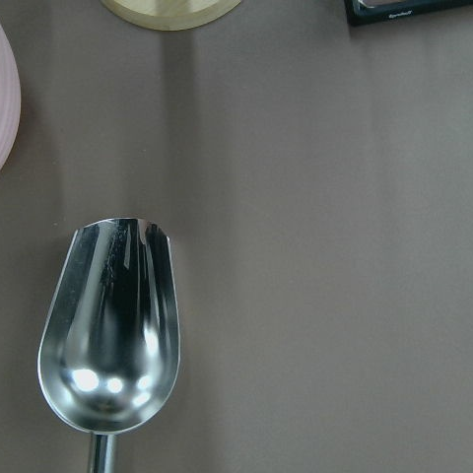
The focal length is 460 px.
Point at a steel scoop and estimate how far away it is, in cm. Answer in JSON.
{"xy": [110, 336], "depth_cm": 31.8}
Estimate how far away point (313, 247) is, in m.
0.340
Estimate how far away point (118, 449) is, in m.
0.349
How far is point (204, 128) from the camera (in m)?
0.347
